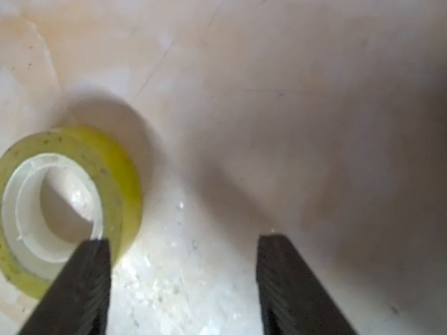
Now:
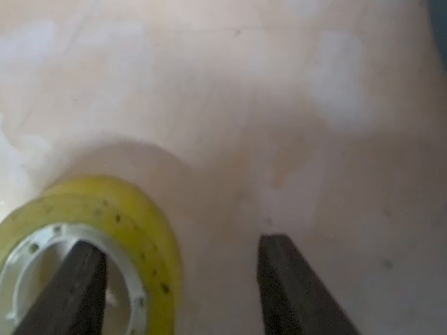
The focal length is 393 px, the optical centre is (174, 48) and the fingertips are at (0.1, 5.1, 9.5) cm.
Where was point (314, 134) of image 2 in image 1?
[340, 190]
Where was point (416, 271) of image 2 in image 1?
[421, 321]
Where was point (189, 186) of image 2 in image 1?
[229, 216]
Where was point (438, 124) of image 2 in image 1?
out of view
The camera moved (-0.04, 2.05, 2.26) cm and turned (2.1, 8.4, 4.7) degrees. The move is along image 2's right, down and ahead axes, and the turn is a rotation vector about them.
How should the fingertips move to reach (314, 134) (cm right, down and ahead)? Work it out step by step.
Match in image 1: (340, 190)
Lens distortion: small, but non-square pixels can throw off triangulation
Depth ≈ 10.3 cm
Right of the camera ≈ 3.7 cm
Down from the camera ≈ 2.1 cm
Offset = (right, down, depth) − fingertips = (3.7, 2.1, 10.3) − (0.1, 5.1, 9.5) = (3.6, -3.0, 0.8) cm
Would closing now pinch that exact spot? no
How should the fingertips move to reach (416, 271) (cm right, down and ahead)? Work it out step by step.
Match in image 1: (421, 321)
Lens distortion: small
Corrected for the turn = (421, 321) rotated by (-2.1, -8.4, -4.7) degrees = (372, 302)
Disparity in x = 372 − 416 = -44 px
Pixels from centre = 372 − 174 = 198 px
Depth = (focal length × move right − pixels from centre × move ahead) / disparity = (393 × (-0.04) − 198 × 2.26) / (-44) = (-15.72 − 447.48) / (-44) = -463.2 / (-44) = 10.5 cm
Right of the camera ≈ 6.5 cm
Down from the camera ≈ 5.6 cm
Offset = (right, down, depth) − fingertips = (6.5, 5.6, 10.5) − (0.1, 5.1, 9.5) = (6.4, 0.5, 1.0) cm
Would closing now pinch that exact spot? no
